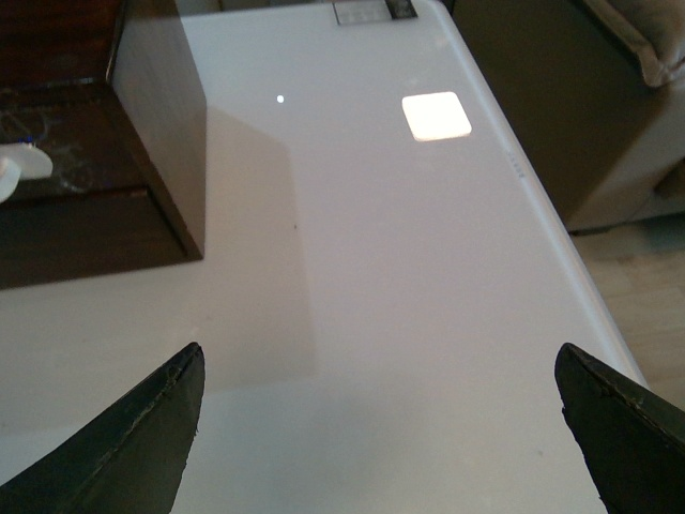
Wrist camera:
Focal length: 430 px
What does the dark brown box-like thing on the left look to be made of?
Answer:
Dark wood
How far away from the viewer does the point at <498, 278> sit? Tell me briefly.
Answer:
Depth: 0.435 meters.
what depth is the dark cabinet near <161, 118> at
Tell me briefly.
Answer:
0.346 meters, roughly.
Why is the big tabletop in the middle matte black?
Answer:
It isn't black; the tabletop is white and glossy.
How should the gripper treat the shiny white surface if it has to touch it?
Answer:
Touch gently, avoid scratching it
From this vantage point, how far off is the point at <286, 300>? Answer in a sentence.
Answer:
I'd estimate 0.417 meters.
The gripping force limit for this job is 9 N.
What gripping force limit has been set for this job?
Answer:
The gripping force limit is 9 N.
